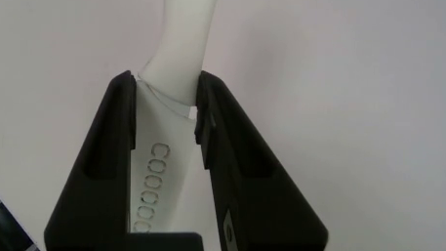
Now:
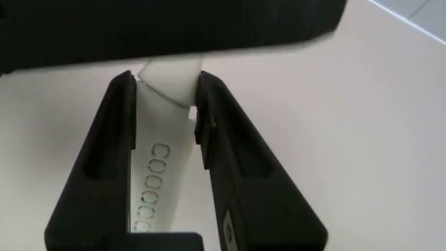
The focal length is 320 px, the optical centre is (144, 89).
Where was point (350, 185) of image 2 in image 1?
[381, 23]
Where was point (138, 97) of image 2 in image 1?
on the gripper
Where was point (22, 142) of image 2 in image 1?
out of view
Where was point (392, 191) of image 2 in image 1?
[431, 27]
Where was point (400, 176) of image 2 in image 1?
[443, 9]
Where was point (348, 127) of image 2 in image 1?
out of view
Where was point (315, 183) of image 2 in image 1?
[339, 23]
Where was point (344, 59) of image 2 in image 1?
out of view
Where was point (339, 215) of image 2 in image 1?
[365, 58]
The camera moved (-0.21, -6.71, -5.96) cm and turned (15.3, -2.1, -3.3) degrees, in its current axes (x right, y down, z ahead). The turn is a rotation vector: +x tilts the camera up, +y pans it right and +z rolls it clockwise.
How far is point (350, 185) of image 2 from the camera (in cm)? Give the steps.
Match in image 1: (381, 23)
Lens distortion: small
With the camera's turn undone = (381, 23) rotated by (-15.3, 2.1, 3.3) degrees = (397, 123)
Disparity in y = 123 − 185 = -62 px
Pixels from centre = 123 − 89 = 34 px
Depth = (focal length × move down − pixels from centre × move ahead) ÷ disparity = (320 × (-6.71) − 34 × (-5.96)) ÷ (-62) = (-2147.2 − (-202.64)) ÷ (-62) = -1944.56 ÷ (-62) = 31.4 cm
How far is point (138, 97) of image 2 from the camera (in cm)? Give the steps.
Match in image 1: it moves with the camera, so can't triangulate
Depth ≈ 11.8 cm
